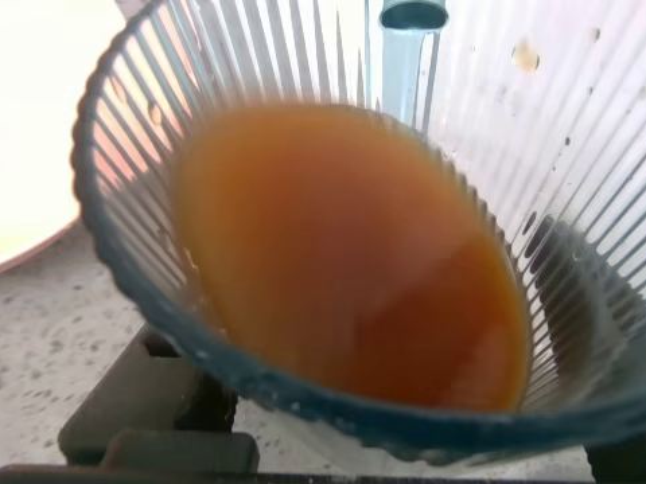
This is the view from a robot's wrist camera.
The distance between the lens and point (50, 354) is 180mm.
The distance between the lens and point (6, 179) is 179mm.
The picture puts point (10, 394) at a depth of 171mm.
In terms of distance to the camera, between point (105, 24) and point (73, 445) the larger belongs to point (105, 24).
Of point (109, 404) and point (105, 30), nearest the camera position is point (109, 404).
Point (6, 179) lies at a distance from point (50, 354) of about 70mm.
